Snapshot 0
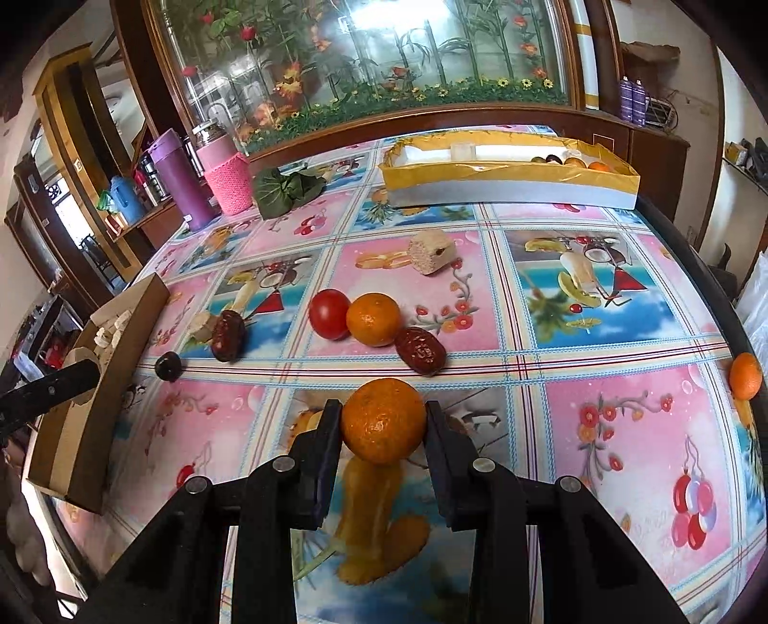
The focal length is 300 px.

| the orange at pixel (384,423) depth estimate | 10.7 centimeters |
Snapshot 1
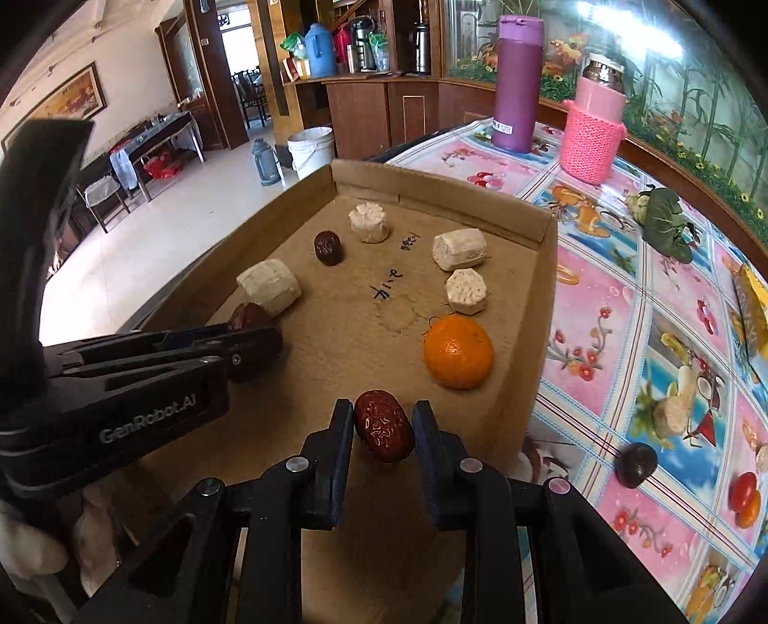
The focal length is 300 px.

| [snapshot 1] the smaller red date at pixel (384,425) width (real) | 2.1 centimeters |
